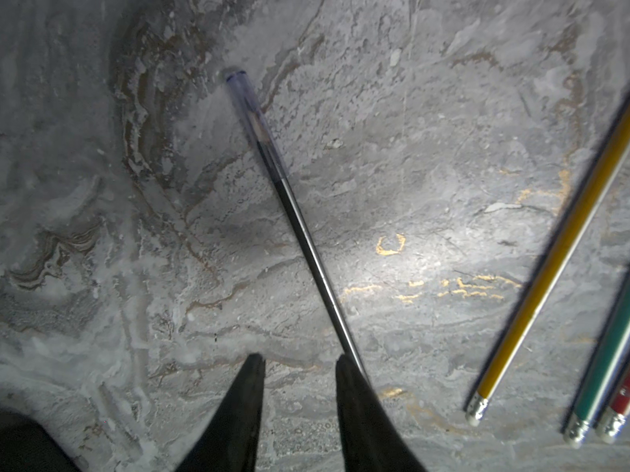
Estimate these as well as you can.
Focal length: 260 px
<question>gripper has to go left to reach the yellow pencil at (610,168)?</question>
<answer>no</answer>
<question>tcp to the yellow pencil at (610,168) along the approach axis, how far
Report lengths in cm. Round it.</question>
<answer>roughly 4 cm</answer>
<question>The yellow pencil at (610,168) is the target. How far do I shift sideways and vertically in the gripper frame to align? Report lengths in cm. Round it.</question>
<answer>right: 13 cm; up: 6 cm</answer>
